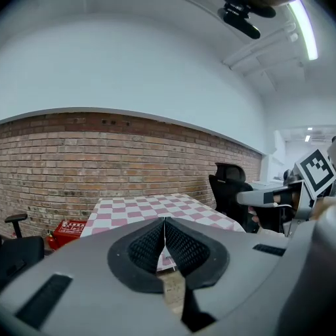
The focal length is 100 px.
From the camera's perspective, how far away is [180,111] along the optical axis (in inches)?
31.45

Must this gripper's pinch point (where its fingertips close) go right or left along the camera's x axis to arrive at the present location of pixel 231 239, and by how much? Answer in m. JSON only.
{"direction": "right", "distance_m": 0.046}

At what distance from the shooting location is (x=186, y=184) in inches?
40.82

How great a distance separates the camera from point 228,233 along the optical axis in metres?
0.068

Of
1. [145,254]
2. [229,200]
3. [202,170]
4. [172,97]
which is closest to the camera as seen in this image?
[145,254]

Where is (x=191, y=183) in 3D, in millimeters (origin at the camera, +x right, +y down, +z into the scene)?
(254, 168, 1064)

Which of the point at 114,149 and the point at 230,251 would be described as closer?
the point at 230,251

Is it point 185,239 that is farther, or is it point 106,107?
point 106,107

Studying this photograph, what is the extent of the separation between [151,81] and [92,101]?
1.623ft

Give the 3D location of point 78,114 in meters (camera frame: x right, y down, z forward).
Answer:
(-0.706, -0.431, 0.564)

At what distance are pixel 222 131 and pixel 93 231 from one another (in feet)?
4.635

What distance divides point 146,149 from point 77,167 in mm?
585

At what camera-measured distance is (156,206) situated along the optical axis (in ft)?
2.212

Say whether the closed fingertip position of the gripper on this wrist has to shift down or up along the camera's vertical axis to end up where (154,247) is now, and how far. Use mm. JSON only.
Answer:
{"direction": "down", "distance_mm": 25}

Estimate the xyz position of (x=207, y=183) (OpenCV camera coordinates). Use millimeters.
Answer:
(490, 190, 1176)

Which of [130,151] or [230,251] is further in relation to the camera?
[130,151]

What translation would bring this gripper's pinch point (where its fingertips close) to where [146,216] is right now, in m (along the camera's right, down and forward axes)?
(-0.126, 0.228, 0.428)

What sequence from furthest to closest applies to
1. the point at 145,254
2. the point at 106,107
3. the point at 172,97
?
1. the point at 172,97
2. the point at 106,107
3. the point at 145,254

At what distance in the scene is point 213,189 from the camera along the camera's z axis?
1.052 meters

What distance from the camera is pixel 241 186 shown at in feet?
2.254

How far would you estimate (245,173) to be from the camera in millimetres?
1652

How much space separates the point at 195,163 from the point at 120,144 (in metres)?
0.777

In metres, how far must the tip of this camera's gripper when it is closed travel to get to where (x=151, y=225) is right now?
0.027

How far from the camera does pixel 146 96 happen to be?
0.663m

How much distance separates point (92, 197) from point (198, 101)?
1.313m

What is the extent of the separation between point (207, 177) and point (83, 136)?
131.5 centimetres

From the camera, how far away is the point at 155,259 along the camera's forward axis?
8.1cm
